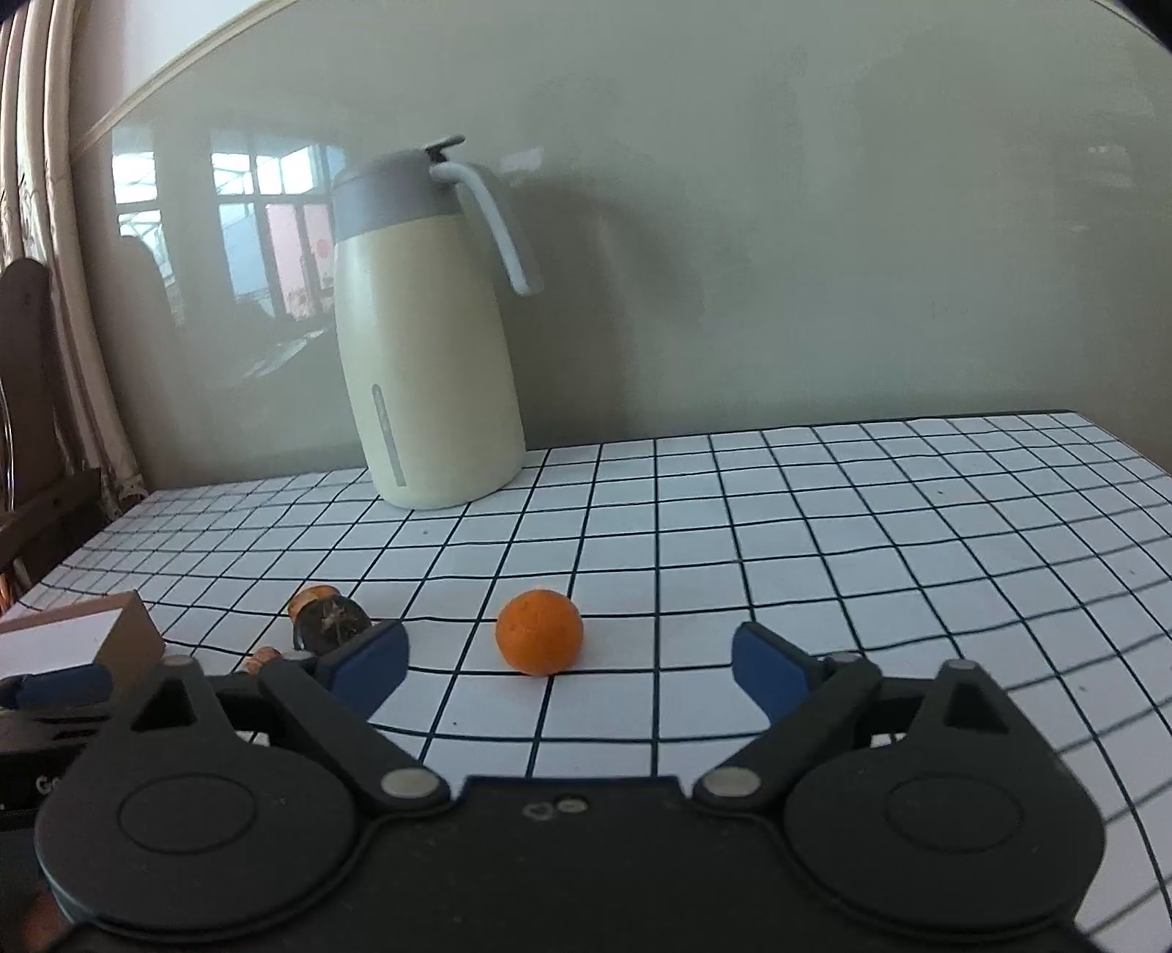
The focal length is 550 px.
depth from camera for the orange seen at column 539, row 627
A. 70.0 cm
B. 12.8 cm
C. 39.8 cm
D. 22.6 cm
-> D
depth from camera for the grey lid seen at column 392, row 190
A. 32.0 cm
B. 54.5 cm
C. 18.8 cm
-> A
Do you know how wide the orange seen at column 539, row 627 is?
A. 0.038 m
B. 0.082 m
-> A
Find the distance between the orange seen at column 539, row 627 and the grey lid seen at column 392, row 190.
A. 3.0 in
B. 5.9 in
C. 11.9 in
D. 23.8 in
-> C
